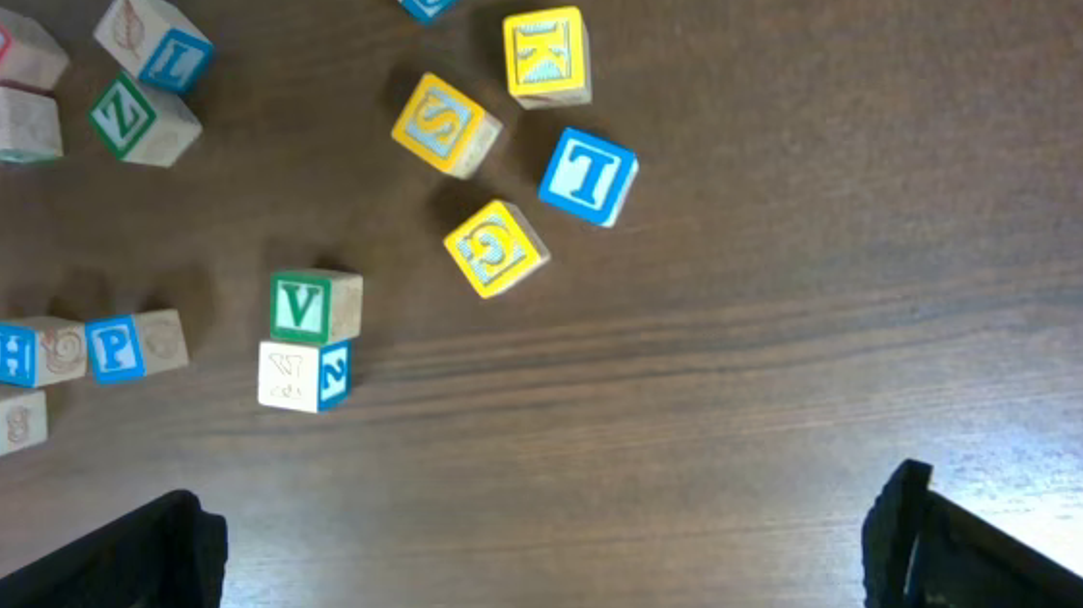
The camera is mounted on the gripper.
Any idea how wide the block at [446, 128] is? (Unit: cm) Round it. 4 cm
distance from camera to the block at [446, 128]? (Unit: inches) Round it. 10 in
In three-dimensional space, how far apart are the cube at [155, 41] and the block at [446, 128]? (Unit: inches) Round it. 6 in
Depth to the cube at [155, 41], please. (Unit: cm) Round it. 28 cm
